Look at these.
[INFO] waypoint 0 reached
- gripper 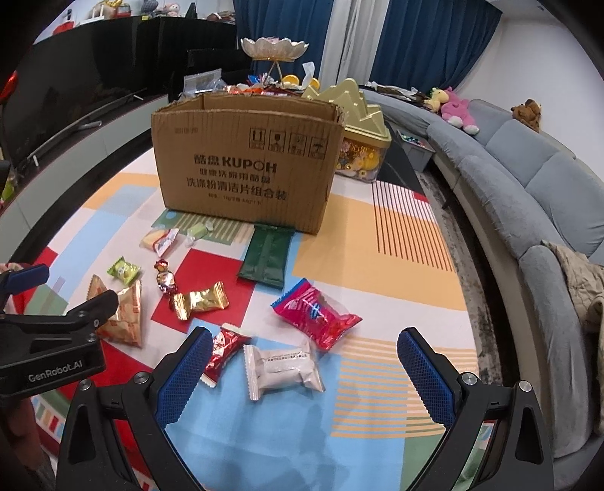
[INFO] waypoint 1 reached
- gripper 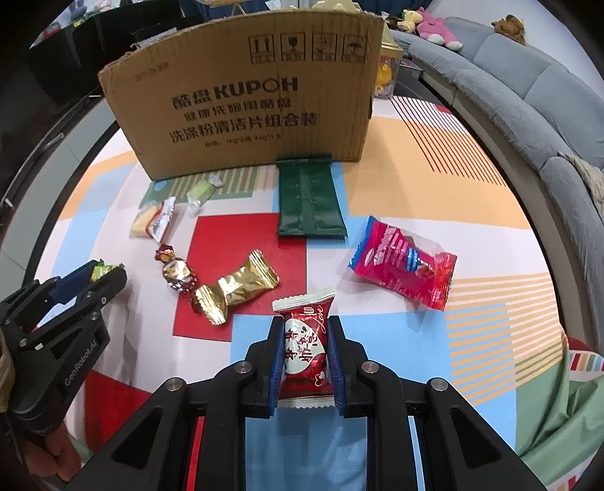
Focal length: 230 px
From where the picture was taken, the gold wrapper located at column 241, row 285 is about 5.9 inches away.
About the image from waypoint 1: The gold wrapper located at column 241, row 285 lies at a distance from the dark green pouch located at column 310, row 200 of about 3.4 inches.
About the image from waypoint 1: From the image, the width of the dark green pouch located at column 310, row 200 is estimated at 1.9 inches.
